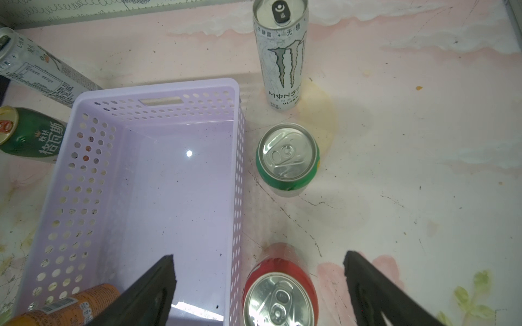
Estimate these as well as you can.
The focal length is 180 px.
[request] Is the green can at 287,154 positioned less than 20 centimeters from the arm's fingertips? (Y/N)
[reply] Y
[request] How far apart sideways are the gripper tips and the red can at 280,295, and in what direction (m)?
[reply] 0.016 meters right
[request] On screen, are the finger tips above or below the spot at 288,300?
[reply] above
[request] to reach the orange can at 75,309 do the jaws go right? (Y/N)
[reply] N
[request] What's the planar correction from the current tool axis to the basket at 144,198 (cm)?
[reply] 19.3 centimeters left, 10.3 centimeters down
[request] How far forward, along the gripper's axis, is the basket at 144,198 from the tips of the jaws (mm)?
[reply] 182 millimeters
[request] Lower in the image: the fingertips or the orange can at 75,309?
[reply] the orange can at 75,309
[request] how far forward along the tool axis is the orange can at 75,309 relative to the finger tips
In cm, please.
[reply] 5.4 centimeters
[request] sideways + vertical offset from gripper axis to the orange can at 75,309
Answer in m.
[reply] 0.217 meters left, 0.156 meters down
